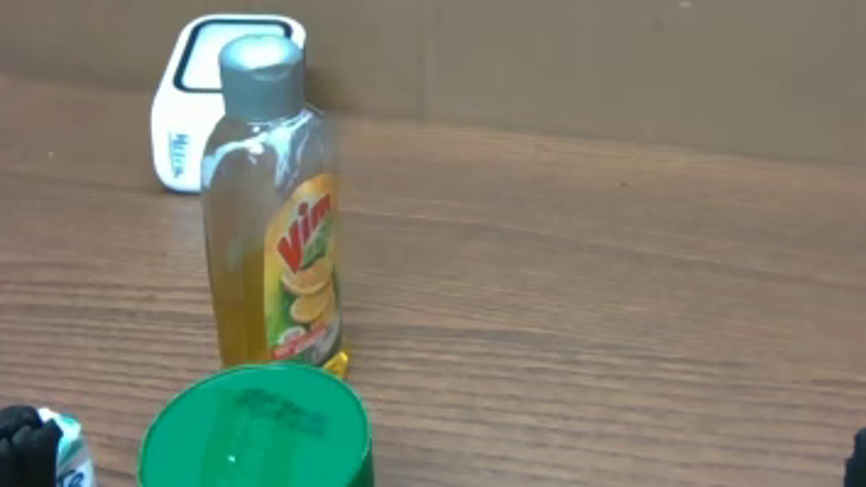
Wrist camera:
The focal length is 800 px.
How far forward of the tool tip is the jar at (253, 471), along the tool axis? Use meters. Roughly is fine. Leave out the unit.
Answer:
0.09
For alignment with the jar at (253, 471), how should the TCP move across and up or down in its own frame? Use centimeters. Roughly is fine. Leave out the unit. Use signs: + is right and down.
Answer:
-6, 9
